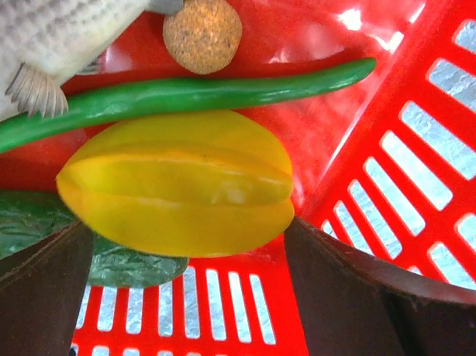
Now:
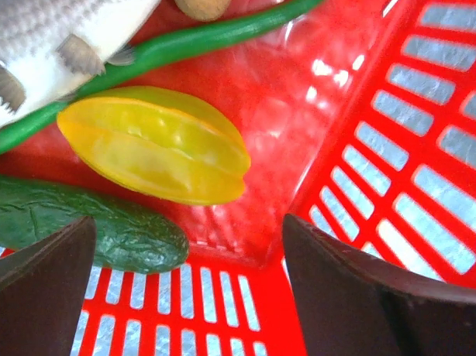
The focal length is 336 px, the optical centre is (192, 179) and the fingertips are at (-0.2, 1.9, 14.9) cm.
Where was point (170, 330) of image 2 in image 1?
out of view
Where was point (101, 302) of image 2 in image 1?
[92, 330]
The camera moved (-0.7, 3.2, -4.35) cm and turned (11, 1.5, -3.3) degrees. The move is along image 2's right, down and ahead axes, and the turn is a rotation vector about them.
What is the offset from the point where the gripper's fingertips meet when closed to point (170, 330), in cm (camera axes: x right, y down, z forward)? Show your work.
Match in image 1: out of view, so can't triangulate
Depth by eye ≈ 18.7 cm
Right of the camera = (x - centre x) * depth / focal length = (170 - 192) * 18.7 / 336 = -1.2 cm
Down from the camera = (y - centre y) * depth / focal length = (330 - 179) * 18.7 / 336 = 8.4 cm
From the fingertips = (right, down, depth) - fingertips = (-1.2, 8.4, 18.7) - (-0.2, 1.9, 14.9) = (-1.0, 6.5, 3.8) cm
Would the fingertips close on that exact spot? no
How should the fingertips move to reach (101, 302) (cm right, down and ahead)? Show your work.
Match in image 1: (92, 330)
Lens distortion: small
Corrected for the turn = (92, 330) rotated by (-11, -1.5, 3.3) degrees = (59, 410)
Parallax in y = 410 - 302 = 108 px
Pixels from centre = 410 - 179 = 231 px
Depth = (focal length * move down - pixels from centre * move ahead) / parallax = (336 * 3.2 - 231 * (-4.35)) / 108 = (1075.2 - (-1004.85)) / 108 = 2080.05 / 108 = 19.3 cm
Right of the camera = (x - centre x) * depth / focal length = (101 - 192) * 19.3 / 336 = -5.2 cm
Down from the camera = (y - centre y) * depth / focal length = (302 - 179) * 19.3 / 336 = 7.1 cm
From the fingertips = (right, down, depth) - fingertips = (-5.2, 7.1, 19.3) - (-0.2, 1.9, 14.9) = (-5.0, 5.2, 4.4) cm
Would the fingertips close on that exact spot? no
